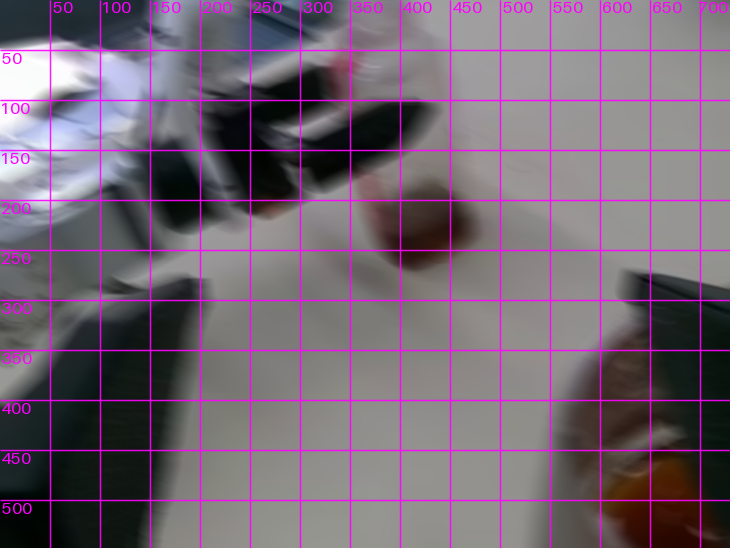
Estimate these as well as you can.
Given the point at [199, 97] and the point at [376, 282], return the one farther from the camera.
The point at [376, 282].
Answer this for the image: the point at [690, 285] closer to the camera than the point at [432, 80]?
Yes.
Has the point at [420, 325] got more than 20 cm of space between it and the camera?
Yes.
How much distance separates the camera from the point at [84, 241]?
28.6 cm.
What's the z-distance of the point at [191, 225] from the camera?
32.0 cm.
